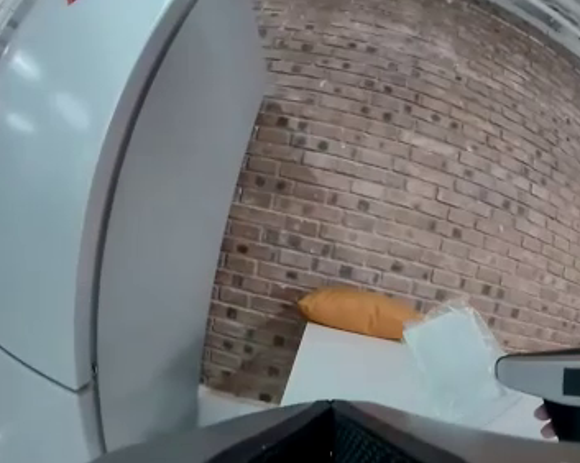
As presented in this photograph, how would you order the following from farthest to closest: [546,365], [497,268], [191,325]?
1. [497,268]
2. [191,325]
3. [546,365]

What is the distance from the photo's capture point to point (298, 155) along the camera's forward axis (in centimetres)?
89.0

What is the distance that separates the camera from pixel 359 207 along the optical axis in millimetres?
845

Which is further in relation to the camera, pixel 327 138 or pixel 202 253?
pixel 327 138

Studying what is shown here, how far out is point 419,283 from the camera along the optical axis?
790mm

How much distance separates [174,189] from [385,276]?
0.685m

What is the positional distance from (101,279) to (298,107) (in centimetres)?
84.1

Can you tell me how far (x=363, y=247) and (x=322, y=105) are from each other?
0.547 m

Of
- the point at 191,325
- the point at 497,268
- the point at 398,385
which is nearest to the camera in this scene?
the point at 398,385

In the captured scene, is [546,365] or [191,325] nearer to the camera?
[546,365]

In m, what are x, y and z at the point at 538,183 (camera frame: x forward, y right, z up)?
(0.772, 1.047, 0.271)

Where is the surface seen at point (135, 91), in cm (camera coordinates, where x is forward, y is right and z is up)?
(31.8, -21.8, 20.2)

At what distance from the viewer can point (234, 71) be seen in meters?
0.591

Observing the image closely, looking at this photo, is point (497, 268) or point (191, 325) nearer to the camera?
point (191, 325)

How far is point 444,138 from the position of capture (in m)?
0.839

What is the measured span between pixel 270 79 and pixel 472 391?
110.4 centimetres

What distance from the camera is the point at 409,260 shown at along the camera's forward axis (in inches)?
31.66

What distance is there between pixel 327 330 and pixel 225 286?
1.353 ft

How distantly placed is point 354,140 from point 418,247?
1.474 ft

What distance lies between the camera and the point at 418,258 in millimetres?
801

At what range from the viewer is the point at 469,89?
85.2 cm

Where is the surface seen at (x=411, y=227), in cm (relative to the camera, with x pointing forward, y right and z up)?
(81.6, 42.7, 2.6)

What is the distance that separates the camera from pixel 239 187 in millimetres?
902
